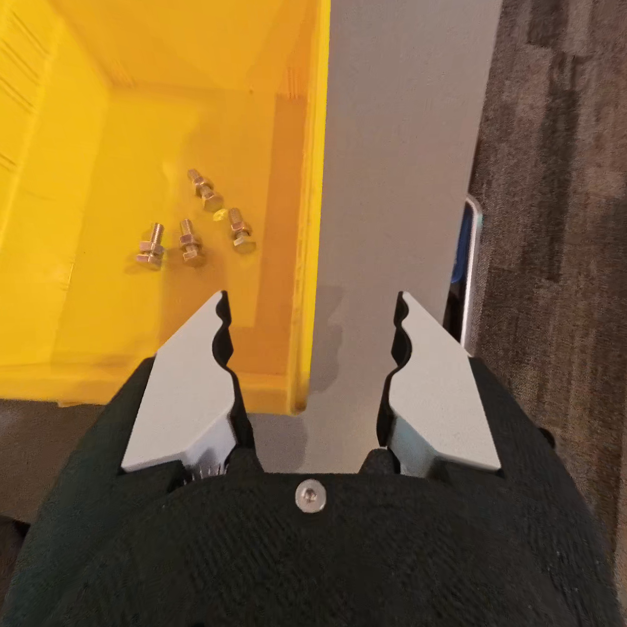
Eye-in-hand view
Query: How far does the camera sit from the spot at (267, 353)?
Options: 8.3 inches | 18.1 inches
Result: 8.3 inches
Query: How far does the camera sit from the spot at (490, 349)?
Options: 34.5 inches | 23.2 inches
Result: 34.5 inches
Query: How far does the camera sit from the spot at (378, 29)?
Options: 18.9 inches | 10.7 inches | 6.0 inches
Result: 10.7 inches
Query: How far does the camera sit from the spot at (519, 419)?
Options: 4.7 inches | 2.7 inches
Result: 2.7 inches
